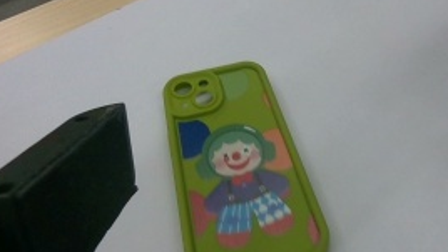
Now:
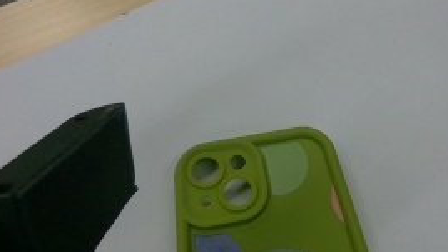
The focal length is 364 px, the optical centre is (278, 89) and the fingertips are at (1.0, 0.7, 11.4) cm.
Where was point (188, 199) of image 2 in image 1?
[172, 104]
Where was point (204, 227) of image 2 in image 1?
[185, 116]
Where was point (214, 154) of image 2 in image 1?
[188, 80]
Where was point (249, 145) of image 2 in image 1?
[211, 73]
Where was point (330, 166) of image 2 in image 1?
[262, 81]
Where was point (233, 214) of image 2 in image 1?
[202, 108]
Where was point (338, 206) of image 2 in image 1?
[268, 101]
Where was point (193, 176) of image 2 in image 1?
[175, 92]
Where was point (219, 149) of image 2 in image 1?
[191, 77]
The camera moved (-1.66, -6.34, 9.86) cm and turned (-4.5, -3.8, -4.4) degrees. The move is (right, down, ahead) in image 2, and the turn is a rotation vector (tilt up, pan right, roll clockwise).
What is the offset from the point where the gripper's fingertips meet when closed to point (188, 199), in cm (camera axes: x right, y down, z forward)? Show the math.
In image 1: (172, 104)
Lens distortion: small
Corrected for the turn = (172, 104) rotated by (4.5, 3.8, 4.4) degrees = (198, 68)
Shift in y = 68 - 199 = -131 px
Pixels from centre = 68 - 89 = -21 px
Depth = (focal length * move down - pixels from centre * move ahead) / shift = (364 * (-6.34) - (-21) * 9.86) / (-131) = (-2307.76 - (-207.06)) / (-131) = -2100.7 / (-131) = 16.0 cm
Right of the camera = (x - centre x) * depth / focal length = (188 - 278) * 16.0 / 364 = -4.0 cm
Down from the camera = (y - centre y) * depth / focal length = (199 - 89) * 16.0 / 364 = 4.8 cm
From the fingertips = (right, down, depth) - fingertips = (-4.0, 4.8, 16.0) - (1.0, 0.7, 11.4) = (-5.0, 4.1, 4.6) cm
Between the fingers? no
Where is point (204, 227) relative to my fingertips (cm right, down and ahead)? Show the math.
In image 1: (185, 116)
Lens distortion: small
Corrected for the turn = (185, 116) rotated by (4.5, 3.8, 4.4) degrees = (210, 81)
Shift in y = 81 - 227 = -146 px
Pixels from centre = 81 - 89 = -8 px
Depth = (focal length * move down - pixels from centre * move ahead) / shift = (364 * (-6.34) - (-8) * 9.86) / (-146) = (-2307.76 - (-78.88)) / (-146) = -2228.88 / (-146) = 15.3 cm
Right of the camera = (x - centre x) * depth / focal length = (204 - 278) * 15.3 / 364 = -3.1 cm
Down from the camera = (y - centre y) * depth / focal length = (227 - 89) * 15.3 / 364 = 5.8 cm
From the fingertips = (right, down, depth) - fingertips = (-3.1, 5.8, 15.3) - (1.0, 0.7, 11.4) = (-4.1, 5.1, 3.9) cm
Between the fingers? no
